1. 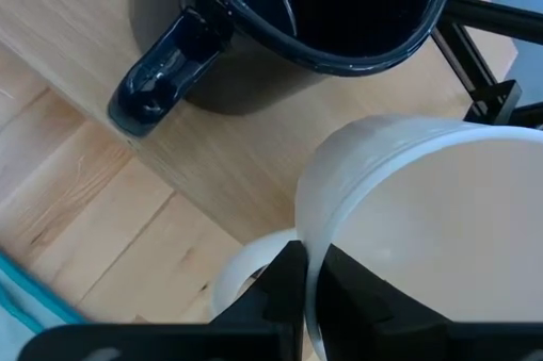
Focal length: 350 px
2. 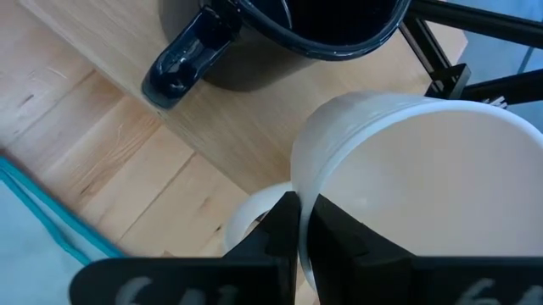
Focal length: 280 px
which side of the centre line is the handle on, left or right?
left

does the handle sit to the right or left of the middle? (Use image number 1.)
left

